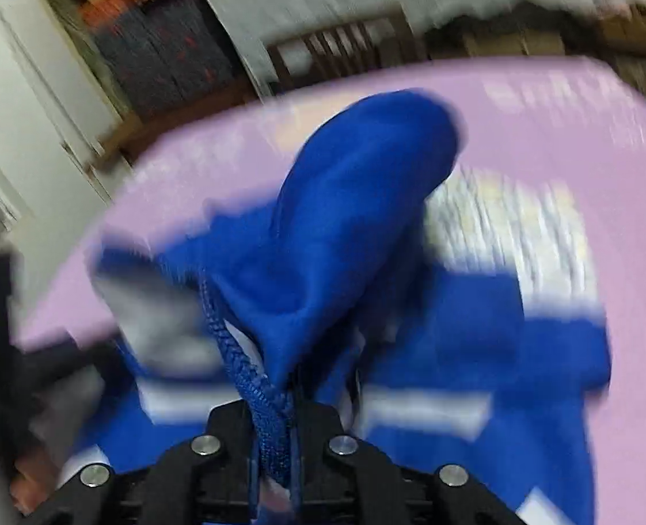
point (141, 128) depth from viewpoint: 129 centimetres
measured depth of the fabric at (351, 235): 11 centimetres
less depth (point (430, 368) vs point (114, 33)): Point (430, 368)
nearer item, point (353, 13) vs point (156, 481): Point (156, 481)
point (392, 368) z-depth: 20 centimetres
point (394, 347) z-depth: 20 centimetres
